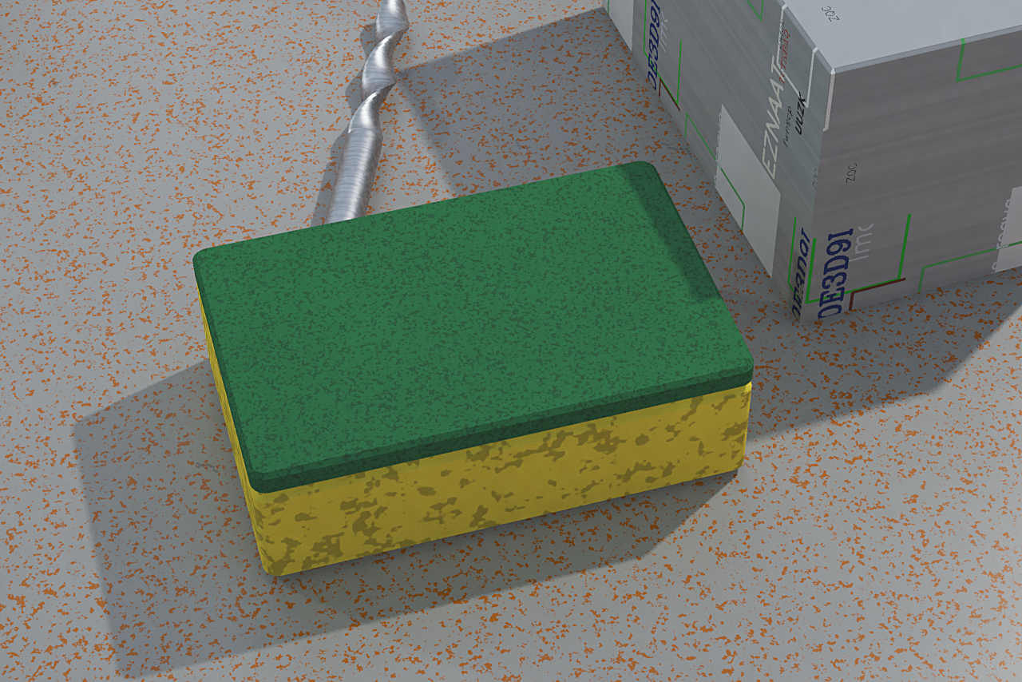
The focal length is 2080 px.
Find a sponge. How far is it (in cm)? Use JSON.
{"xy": [469, 364], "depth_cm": 42.3}
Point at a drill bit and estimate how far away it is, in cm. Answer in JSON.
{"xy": [367, 120], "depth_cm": 51.9}
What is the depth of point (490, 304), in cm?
43.5
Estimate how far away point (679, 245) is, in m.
0.447
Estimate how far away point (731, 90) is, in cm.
48.1
